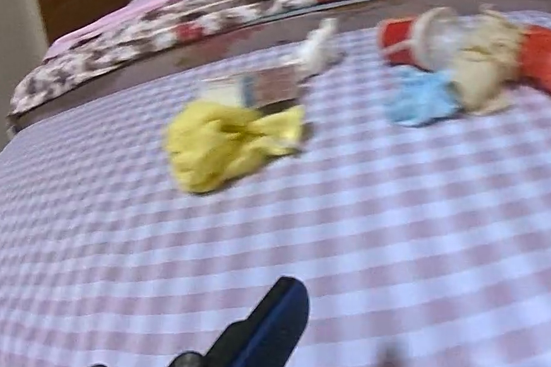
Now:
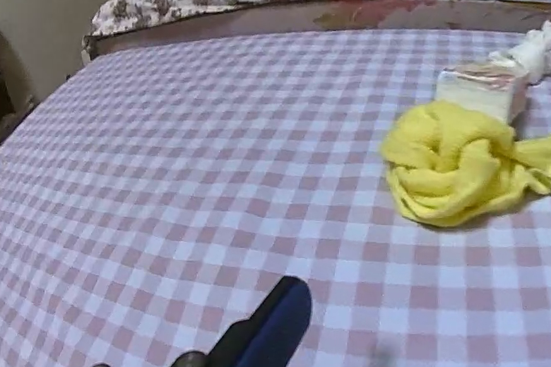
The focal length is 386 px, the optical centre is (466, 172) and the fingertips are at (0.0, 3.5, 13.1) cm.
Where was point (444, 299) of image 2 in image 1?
[189, 238]
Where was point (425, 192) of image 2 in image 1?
[185, 168]
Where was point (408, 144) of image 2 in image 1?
[173, 136]
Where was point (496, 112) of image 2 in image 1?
[234, 100]
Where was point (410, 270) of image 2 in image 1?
[177, 223]
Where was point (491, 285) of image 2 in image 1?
[222, 224]
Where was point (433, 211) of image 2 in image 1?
[187, 180]
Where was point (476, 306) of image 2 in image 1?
[207, 240]
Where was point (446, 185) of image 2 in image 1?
[194, 159]
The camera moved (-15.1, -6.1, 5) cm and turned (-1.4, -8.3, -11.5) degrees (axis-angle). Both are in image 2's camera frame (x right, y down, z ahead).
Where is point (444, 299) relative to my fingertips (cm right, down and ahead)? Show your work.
Match in image 1: (189, 238)
Lens distortion: too large to triangulate
Depth by eye ≈ 18.9 cm
Right of the camera ≈ -1.2 cm
Down from the camera ≈ 6.5 cm
From the fingertips = (right, down, depth) - fingertips = (-1.2, 6.5, 18.9) - (0.0, 3.5, 13.1) = (-1.2, 3.0, 5.8) cm
Between the fingers? no
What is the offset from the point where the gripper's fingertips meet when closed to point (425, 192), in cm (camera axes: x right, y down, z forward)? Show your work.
Match in image 1: (185, 168)
Lens distortion: too large to triangulate
Depth by eye ≈ 21.9 cm
Right of the camera = (x - centre x) · depth / focal length = (425 - 466) · 21.9 / 386 = -2.3 cm
Down from the camera = (y - centre y) · depth / focal length = (192 - 172) · 21.9 / 386 = 1.1 cm
From the fingertips = (right, down, depth) - fingertips = (-2.3, 1.1, 21.9) - (0.0, 3.5, 13.1) = (-2.3, -2.4, 8.8) cm
Between the fingers? no
